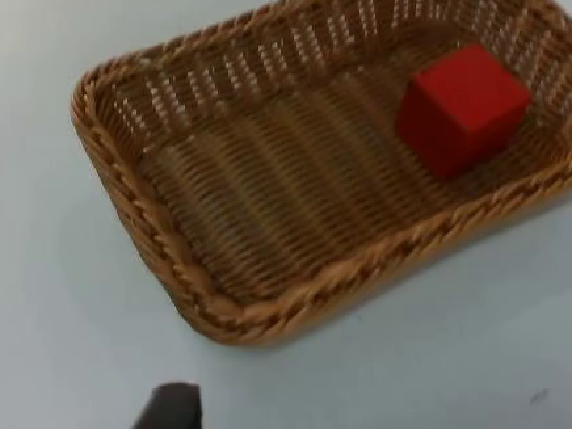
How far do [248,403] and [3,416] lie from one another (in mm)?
126

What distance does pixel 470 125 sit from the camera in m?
0.443

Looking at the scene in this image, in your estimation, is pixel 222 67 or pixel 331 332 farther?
pixel 222 67

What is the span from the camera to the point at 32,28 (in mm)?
555

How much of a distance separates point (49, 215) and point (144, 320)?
9.3cm

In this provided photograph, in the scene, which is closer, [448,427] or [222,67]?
[448,427]

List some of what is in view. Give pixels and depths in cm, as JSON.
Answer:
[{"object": "basket", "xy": [99, 121], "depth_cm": 43.1}]

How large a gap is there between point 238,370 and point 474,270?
15.0 cm

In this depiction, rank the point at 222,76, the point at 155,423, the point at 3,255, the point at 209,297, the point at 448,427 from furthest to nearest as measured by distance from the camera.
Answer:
the point at 222,76
the point at 3,255
the point at 448,427
the point at 209,297
the point at 155,423

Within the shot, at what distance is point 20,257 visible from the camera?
45.6 cm

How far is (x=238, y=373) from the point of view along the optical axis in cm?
42.6

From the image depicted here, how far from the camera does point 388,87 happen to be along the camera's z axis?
0.527 m

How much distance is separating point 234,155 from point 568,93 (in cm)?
20.6

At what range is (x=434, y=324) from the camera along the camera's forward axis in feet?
1.480

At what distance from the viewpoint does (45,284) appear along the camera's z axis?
0.447m

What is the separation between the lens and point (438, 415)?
42.2 cm

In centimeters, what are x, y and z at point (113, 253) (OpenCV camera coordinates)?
(-10.1, 2.3, 46.1)

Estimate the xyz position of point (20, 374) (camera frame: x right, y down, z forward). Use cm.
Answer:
(-14.1, 8.5, 41.7)
